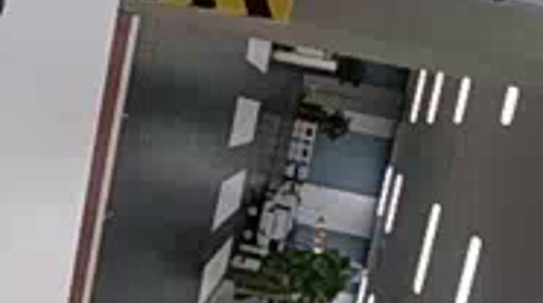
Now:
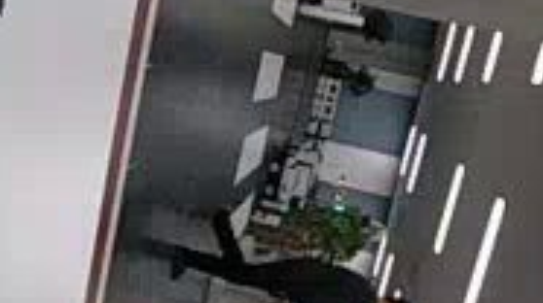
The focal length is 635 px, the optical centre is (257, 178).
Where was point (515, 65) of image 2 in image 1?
[484, 107]
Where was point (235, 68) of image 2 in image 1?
[211, 114]
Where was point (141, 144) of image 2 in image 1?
[118, 192]
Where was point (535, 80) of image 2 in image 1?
[504, 121]
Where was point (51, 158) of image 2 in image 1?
[19, 226]
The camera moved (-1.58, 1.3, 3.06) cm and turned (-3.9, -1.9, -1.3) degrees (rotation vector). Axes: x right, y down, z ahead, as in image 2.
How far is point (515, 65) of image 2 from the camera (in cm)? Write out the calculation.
Same point in image 1: (484, 107)
Lens distortion: small
Corrected for the turn = (484, 107) rotated by (3.9, 1.9, 1.3) degrees = (513, 67)
Shift in x = 513 - 515 = -2 px, too small to triangulate
Estimated depth: about 693.0 cm
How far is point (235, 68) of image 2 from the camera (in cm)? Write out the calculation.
Same point in image 1: (211, 114)
Lens distortion: small
Corrected for the turn = (211, 114) rotated by (3.9, 1.9, 1.3) degrees = (234, 69)
Shift in x = 234 - 235 = -1 px, too small to triangulate
Estimated depth: about 535.8 cm
